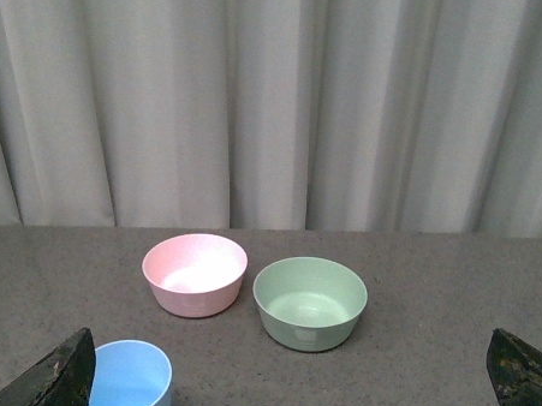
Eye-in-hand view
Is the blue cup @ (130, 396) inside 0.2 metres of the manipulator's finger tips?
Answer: no
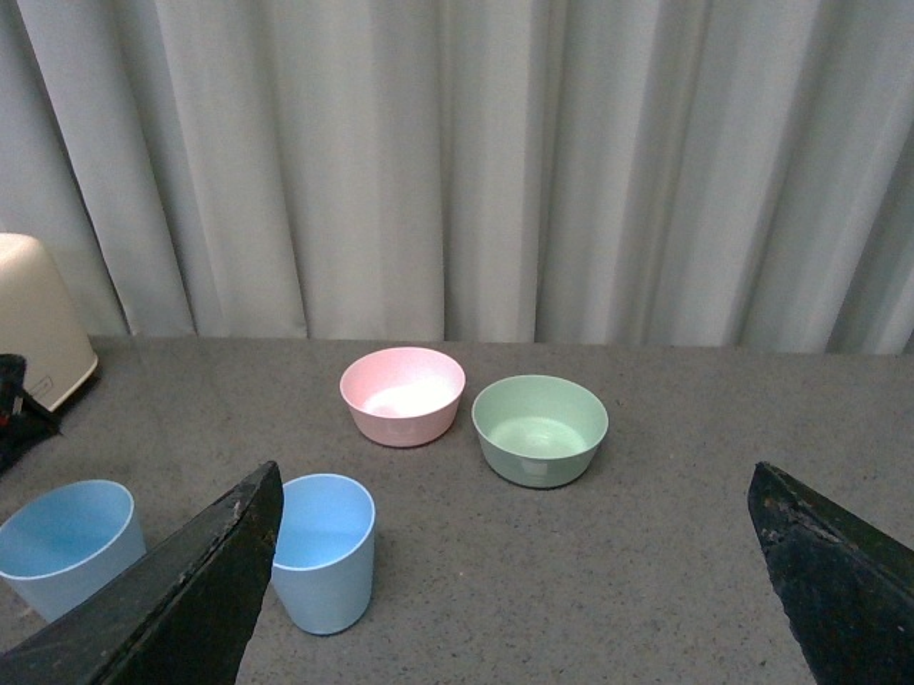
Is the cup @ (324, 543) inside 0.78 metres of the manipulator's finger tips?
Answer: yes
